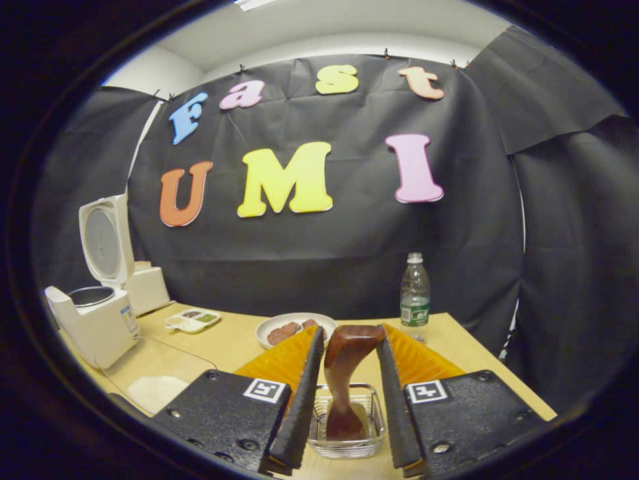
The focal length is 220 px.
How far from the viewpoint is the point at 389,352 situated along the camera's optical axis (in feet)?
0.33

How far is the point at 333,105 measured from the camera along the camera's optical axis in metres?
0.71

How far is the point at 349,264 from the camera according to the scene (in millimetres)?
681

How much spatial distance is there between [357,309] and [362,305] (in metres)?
0.02

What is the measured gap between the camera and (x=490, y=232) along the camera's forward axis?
0.60 metres

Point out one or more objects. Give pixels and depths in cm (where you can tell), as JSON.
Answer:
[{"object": "white box", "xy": [146, 287]}, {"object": "water bottle", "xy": [416, 293]}, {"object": "cooker", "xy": [96, 319]}, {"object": "wire chopstick holder", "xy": [374, 439]}, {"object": "small divided tray", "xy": [193, 319], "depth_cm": 53.9}, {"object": "wooden spoon", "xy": [345, 373], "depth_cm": 12.3}]

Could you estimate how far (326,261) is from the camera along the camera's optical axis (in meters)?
0.69

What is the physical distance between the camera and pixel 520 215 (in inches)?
21.69

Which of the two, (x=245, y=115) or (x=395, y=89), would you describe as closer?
(x=395, y=89)

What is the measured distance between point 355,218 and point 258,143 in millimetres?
522

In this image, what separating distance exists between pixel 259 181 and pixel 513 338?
130.9cm

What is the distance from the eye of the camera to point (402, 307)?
392 mm

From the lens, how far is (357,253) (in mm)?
676

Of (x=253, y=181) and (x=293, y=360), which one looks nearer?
(x=293, y=360)

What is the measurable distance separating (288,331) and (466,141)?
37.93 inches

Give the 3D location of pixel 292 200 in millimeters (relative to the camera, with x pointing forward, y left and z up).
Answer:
(732, 96, 156)

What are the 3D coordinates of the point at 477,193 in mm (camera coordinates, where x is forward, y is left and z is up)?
(608, -568, 200)

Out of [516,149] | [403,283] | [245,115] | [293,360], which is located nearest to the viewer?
[293,360]
